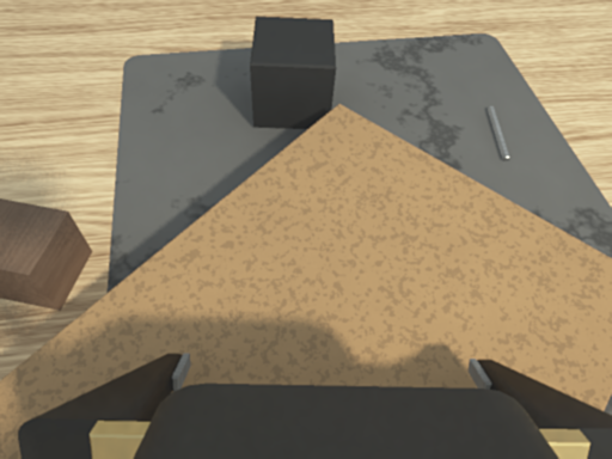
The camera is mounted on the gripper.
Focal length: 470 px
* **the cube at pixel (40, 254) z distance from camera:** 20.4 cm
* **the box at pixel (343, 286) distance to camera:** 20.3 cm
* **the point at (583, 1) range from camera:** 41.1 cm
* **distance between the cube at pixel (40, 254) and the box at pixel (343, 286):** 13.2 cm
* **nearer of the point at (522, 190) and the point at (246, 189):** the point at (246, 189)
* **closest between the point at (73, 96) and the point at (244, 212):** the point at (244, 212)
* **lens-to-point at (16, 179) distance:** 27.1 cm
